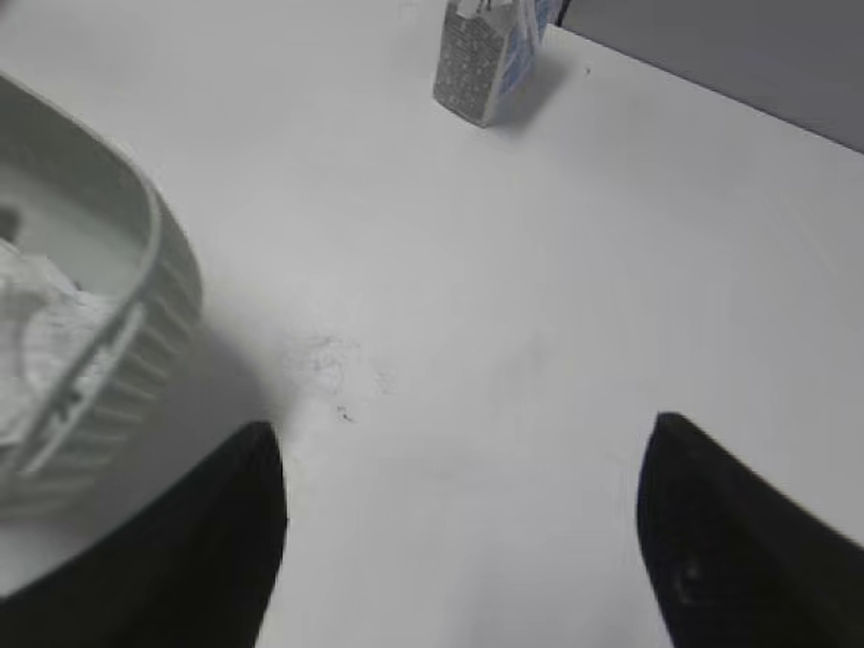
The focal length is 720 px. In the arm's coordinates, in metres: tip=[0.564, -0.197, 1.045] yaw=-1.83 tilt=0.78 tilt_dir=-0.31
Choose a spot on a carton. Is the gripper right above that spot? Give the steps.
Carton: at (486, 61)
Where the gripper would land: (433, 552)
Offset right in the picture: about 0.026 m
Offset up in the picture: about 0.252 m
Picture right, in the arm's axes = (cos(yaw), sin(yaw)) = (cos(-1.83), sin(-1.83)) = (-0.256, -0.967)
Picture up, in the arm's axes = (-sin(yaw), cos(yaw)) = (0.967, -0.256)
Move = offset right * picture right + offset up * picture up = 0.026 * (-0.256, -0.967) + 0.252 * (0.967, -0.256) = (0.237, -0.090) m
New position = tip + move = (0.564, -0.197) + (0.237, -0.090) = (0.801, -0.287) m
Distance to move = sqrt(0.237^2 + (-0.090)^2) = 0.254 m
Lined up (within 0.02 m)? 0.254 >= 0.02, so no
